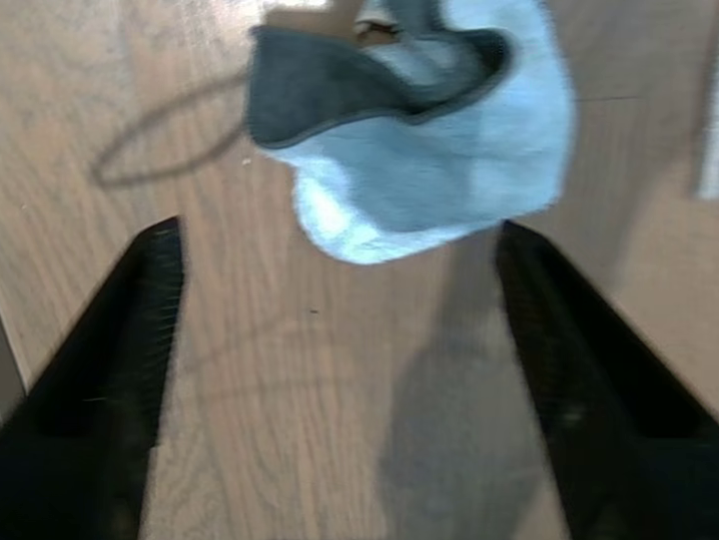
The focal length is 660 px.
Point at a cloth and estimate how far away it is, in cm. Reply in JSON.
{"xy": [417, 125], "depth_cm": 25.9}
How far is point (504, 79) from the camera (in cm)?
24.0
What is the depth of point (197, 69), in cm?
32.7
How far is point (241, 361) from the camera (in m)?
0.412
